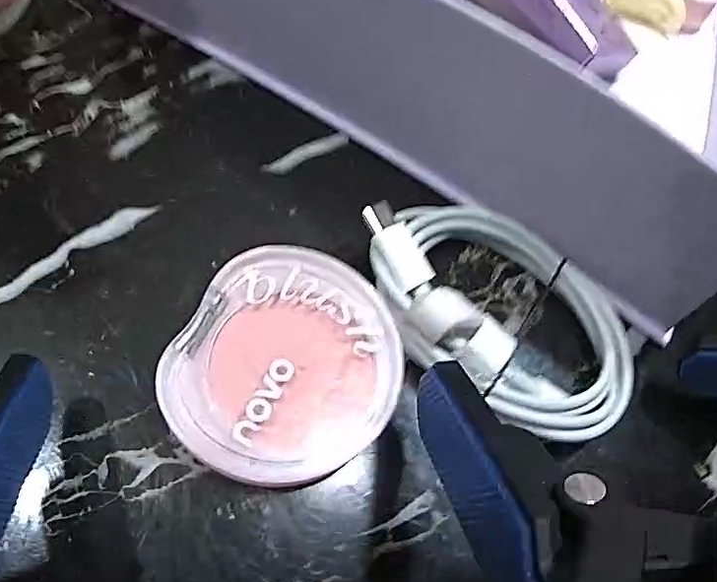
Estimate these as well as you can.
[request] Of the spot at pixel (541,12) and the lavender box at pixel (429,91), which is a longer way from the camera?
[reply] The spot at pixel (541,12).
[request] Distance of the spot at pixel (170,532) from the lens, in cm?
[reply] 12.0 cm.
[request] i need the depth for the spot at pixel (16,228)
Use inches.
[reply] 5.6 in.
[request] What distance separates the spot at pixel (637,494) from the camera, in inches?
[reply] 5.7 in.
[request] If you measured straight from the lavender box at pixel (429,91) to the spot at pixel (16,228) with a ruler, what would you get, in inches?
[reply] 4.6 in.
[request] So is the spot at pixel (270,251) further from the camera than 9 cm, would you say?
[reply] Yes.
